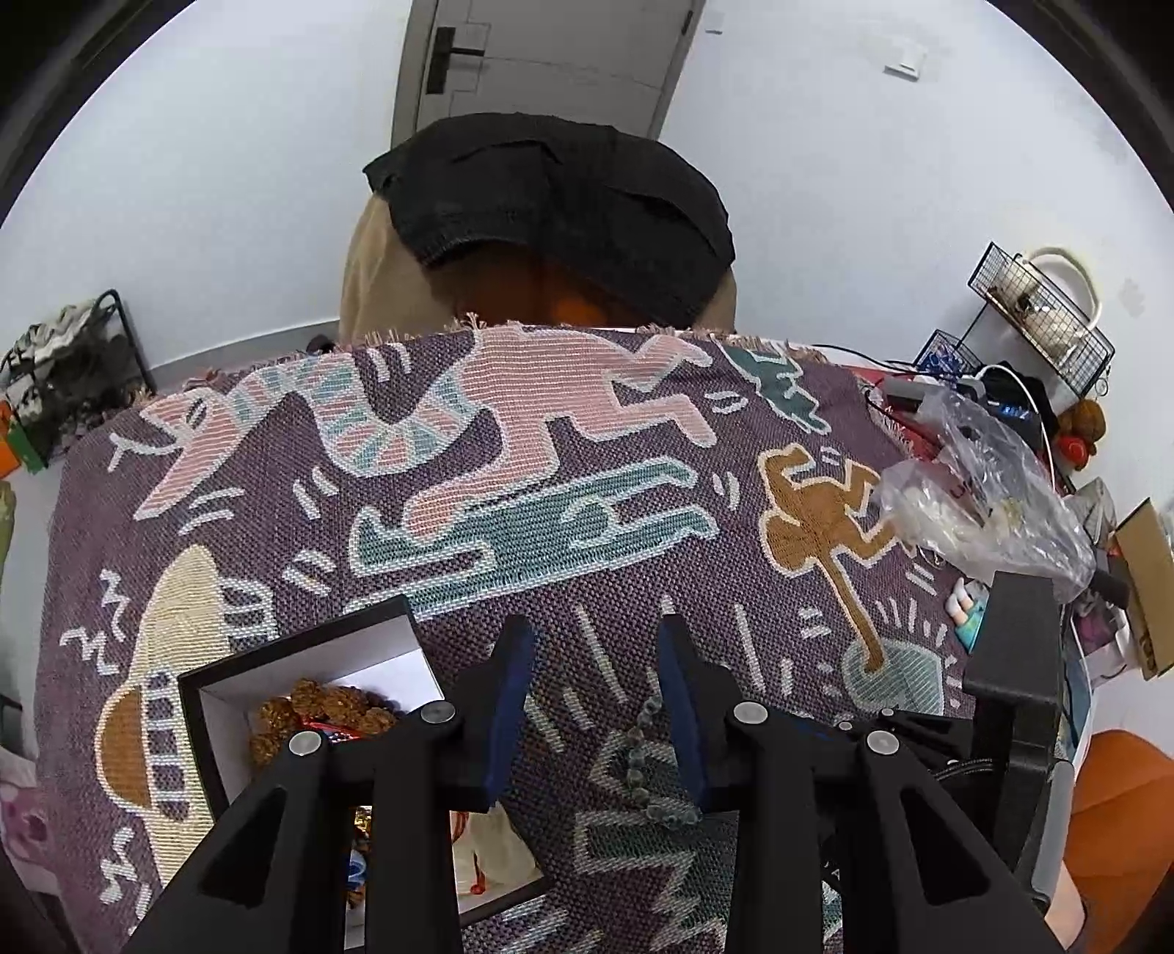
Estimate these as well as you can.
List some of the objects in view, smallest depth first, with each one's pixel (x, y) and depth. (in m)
1. cardboard box: [377, 649], 0.168 m
2. black jacket: [626, 213], 0.467 m
3. black wire basket: [945, 355], 0.537 m

